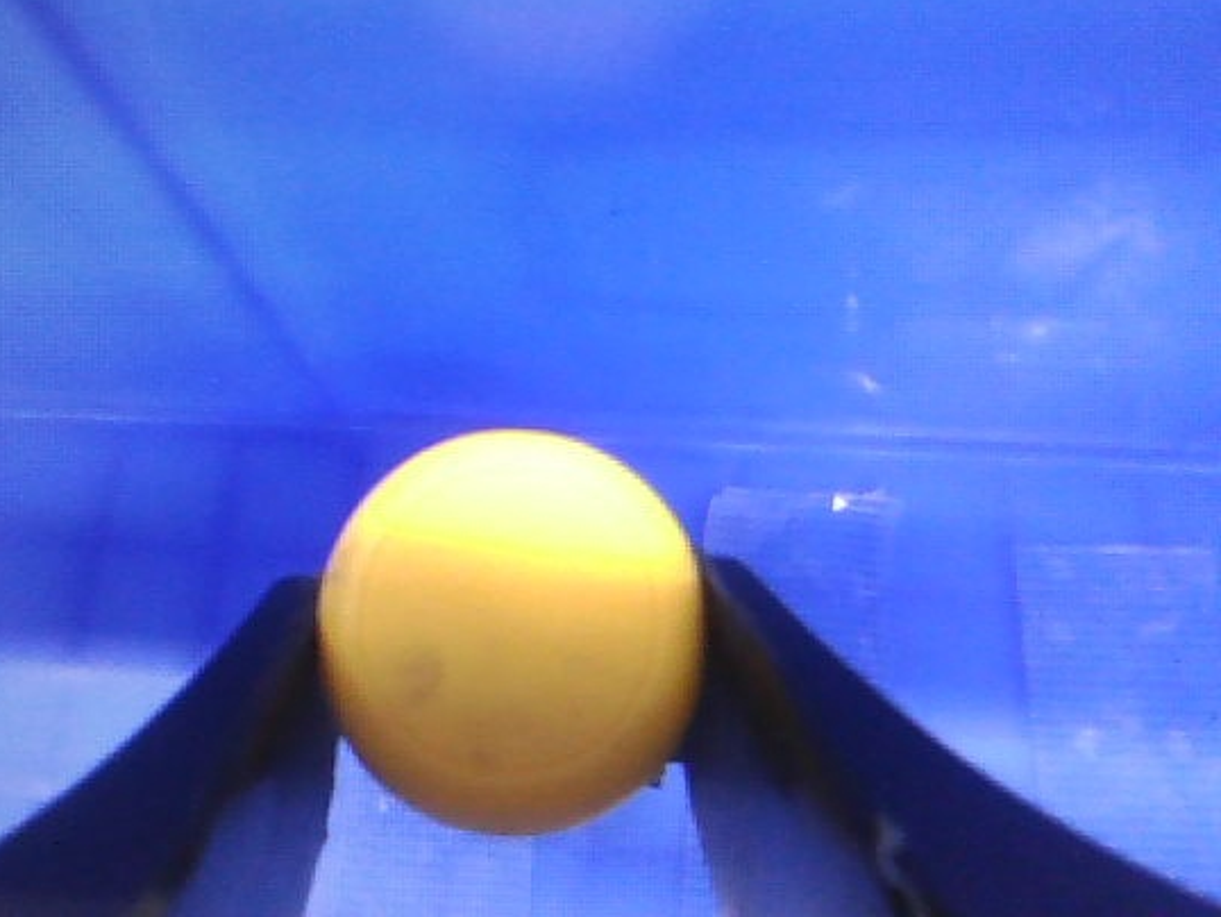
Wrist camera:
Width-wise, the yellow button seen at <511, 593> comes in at 33 mm.
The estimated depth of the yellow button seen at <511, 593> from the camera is 96 mm.
